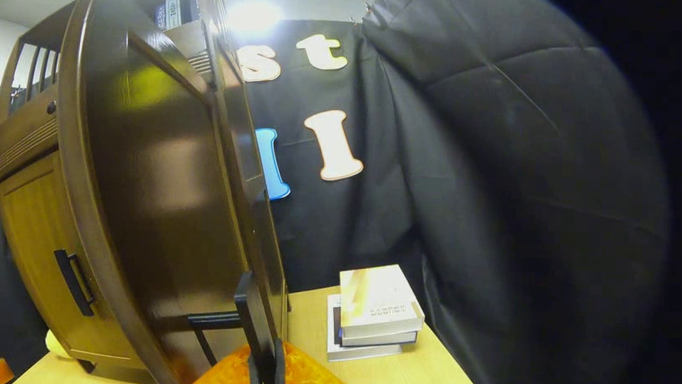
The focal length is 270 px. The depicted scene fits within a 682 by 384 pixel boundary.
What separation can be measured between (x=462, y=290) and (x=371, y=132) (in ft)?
2.52

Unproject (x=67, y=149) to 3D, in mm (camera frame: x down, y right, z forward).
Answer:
(-28, -109, 66)

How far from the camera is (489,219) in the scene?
0.73 metres

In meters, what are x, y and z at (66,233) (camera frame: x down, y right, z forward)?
(0.056, -0.436, 0.256)

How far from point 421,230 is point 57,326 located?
1.18m

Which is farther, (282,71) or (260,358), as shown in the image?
(282,71)

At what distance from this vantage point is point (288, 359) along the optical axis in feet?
0.34

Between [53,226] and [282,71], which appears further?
[282,71]

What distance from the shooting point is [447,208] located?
88.2 cm

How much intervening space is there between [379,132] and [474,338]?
952 mm

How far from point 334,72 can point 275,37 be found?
1.231ft

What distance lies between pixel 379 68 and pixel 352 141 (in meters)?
0.43

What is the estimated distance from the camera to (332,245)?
3.508 ft

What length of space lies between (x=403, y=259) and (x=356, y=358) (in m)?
0.63

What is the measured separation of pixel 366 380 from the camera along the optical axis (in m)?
0.40

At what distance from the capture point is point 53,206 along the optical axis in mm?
246

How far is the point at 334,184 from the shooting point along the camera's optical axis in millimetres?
1074

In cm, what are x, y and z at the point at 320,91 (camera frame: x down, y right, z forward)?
(-50.1, -6.1, 110.3)

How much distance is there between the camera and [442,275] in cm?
89.4

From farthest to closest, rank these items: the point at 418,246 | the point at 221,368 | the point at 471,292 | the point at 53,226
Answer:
the point at 418,246
the point at 471,292
the point at 53,226
the point at 221,368

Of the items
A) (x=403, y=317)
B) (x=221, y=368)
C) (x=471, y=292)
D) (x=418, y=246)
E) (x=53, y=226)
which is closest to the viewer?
(x=221, y=368)

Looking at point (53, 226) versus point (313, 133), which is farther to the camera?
point (313, 133)

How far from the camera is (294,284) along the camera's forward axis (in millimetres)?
1047
